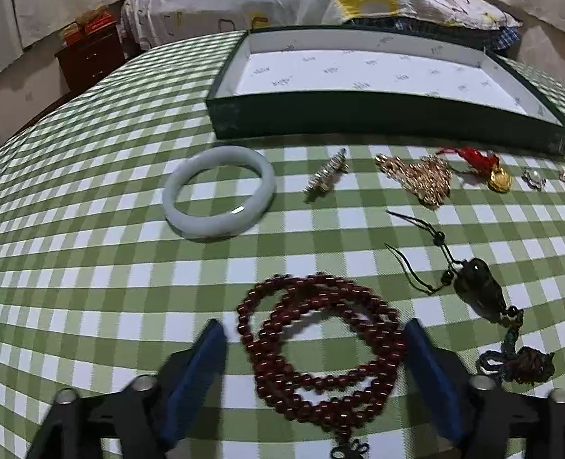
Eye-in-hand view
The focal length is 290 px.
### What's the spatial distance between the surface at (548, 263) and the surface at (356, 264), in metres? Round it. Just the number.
0.13

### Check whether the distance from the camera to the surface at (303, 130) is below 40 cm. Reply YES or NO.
YES

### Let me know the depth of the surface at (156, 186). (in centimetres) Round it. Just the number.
19

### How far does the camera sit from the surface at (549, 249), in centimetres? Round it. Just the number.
13

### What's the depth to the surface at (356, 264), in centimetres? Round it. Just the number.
14

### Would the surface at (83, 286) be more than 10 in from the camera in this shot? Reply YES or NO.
NO

